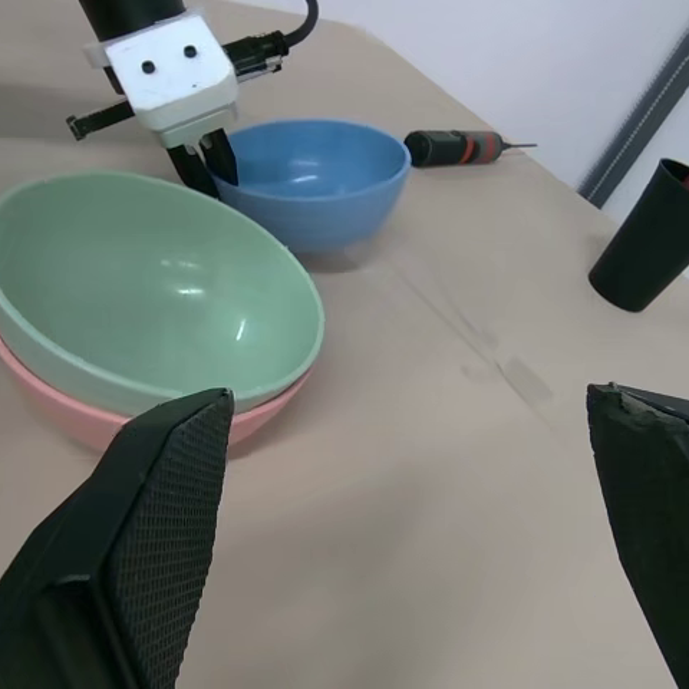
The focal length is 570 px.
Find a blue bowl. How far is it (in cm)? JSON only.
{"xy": [319, 180], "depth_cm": 42.9}
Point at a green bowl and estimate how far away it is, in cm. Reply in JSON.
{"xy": [138, 293], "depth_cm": 30.2}
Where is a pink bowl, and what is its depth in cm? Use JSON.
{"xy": [94, 427], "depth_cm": 20.7}
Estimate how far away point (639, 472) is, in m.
0.081
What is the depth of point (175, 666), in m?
0.073
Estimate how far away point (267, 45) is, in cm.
31.4
